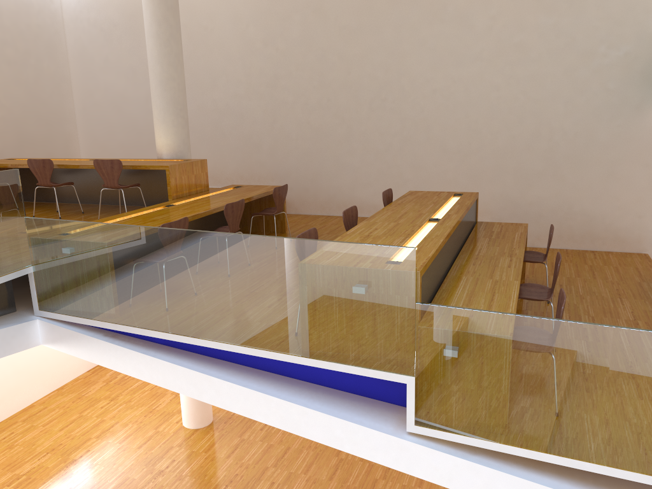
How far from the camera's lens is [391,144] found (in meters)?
7.78

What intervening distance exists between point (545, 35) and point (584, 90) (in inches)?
31.7

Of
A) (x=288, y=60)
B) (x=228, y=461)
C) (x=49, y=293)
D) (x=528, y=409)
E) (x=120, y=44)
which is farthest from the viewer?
(x=120, y=44)

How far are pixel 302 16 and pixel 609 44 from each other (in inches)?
154

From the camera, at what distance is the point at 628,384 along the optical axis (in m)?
2.79

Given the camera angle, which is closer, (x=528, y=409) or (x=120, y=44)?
(x=528, y=409)

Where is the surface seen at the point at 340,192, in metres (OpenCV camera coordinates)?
(0.21, -0.75, 8.21)

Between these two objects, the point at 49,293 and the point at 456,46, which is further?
the point at 456,46

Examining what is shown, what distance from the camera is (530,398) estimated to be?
302cm

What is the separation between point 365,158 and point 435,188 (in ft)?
3.53

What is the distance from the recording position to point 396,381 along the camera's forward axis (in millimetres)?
3333

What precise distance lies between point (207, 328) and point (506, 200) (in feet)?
16.1

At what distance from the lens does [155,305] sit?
159 inches

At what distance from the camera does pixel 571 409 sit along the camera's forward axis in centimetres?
294

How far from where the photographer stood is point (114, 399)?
9.13 metres

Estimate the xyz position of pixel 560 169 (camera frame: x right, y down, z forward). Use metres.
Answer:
(2.95, -0.94, 7.10)

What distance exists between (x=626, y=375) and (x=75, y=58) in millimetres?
9380

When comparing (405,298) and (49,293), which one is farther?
(49,293)

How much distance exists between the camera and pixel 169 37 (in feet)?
22.2

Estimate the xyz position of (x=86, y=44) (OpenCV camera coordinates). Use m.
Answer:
(-3.89, -3.25, 9.17)

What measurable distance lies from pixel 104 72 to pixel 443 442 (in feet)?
27.1

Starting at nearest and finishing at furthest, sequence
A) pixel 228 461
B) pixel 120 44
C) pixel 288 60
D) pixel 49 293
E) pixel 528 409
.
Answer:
pixel 528 409 → pixel 49 293 → pixel 228 461 → pixel 288 60 → pixel 120 44

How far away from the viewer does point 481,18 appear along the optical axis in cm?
703
